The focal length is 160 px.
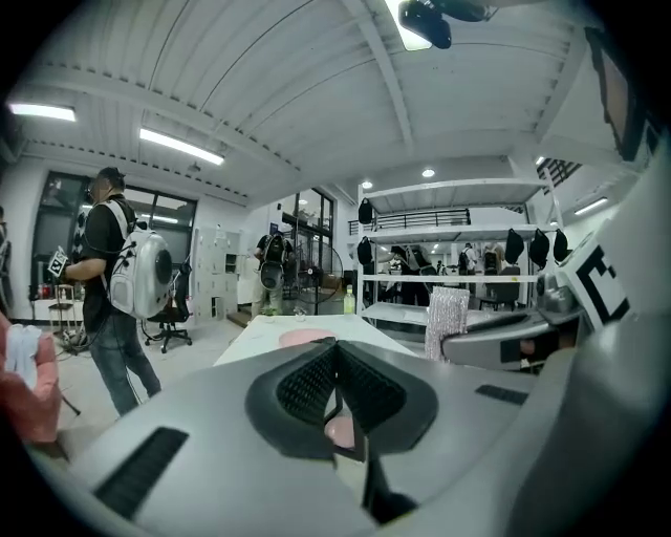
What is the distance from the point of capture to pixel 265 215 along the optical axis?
4204mm

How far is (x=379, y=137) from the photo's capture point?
1.802 meters

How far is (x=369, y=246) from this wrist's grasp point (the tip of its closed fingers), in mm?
1412

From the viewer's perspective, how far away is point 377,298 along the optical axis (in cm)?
217.3

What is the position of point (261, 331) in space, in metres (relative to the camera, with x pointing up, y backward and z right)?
(-0.330, -0.693, -0.351)

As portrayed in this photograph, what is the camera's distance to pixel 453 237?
56.25 inches

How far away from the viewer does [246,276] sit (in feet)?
11.293

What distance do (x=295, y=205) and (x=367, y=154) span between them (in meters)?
3.791

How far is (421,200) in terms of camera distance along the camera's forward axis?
5.232 ft

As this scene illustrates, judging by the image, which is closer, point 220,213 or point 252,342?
point 252,342

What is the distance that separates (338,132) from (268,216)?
126.33 inches

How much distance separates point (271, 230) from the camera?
171.54 inches

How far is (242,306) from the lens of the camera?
3.288 meters

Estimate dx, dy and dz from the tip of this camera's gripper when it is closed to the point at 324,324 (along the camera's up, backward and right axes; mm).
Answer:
(-294, -758, -61)

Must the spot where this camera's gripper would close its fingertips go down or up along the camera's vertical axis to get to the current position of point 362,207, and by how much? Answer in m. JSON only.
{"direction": "up", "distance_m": 0.632}

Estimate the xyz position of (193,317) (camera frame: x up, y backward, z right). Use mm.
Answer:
(-992, -2279, -2610)

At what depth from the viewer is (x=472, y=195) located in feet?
4.136

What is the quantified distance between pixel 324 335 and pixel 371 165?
2381 mm

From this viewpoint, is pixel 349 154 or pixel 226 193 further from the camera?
pixel 226 193

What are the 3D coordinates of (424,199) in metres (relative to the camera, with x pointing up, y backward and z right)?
(0.721, -1.552, 1.010)

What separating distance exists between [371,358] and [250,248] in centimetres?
404.6

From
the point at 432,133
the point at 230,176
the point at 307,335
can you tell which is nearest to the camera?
the point at 307,335

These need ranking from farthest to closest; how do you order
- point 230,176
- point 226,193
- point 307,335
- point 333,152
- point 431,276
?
1. point 226,193
2. point 230,176
3. point 333,152
4. point 431,276
5. point 307,335

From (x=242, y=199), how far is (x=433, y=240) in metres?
4.150

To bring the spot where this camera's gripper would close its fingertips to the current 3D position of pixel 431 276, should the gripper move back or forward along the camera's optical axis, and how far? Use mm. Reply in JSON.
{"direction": "forward", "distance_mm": 1056}

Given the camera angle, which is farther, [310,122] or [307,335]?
[310,122]
